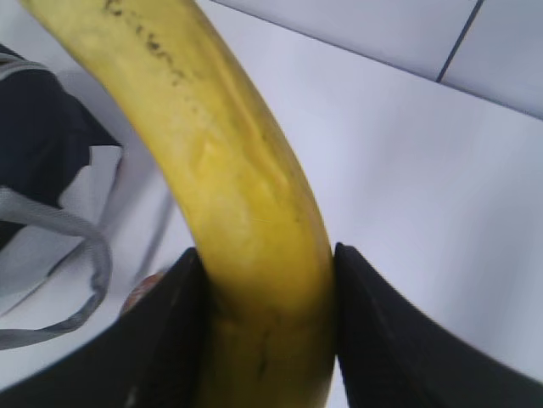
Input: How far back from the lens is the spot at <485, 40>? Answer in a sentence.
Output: From the viewpoint of this photo, the spot at <485, 40> is 32.5 centimetres away.
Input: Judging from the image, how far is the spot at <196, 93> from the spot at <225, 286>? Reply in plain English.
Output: Straight-line distance, the spot at <196, 93> to the spot at <225, 286>: 4.4 centimetres.
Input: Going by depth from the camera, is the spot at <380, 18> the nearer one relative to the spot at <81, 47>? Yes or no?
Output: No
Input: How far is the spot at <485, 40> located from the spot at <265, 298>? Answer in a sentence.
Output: A string stretched from the spot at <485, 40> to the spot at <265, 298> would measure 31.6 centimetres.
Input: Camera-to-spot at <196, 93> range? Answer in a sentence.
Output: Relative to the camera, the spot at <196, 93> sits at a depth of 9.2 centimetres.
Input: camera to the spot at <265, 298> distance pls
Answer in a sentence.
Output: The spot at <265, 298> lies at roughly 9.5 centimetres from the camera.
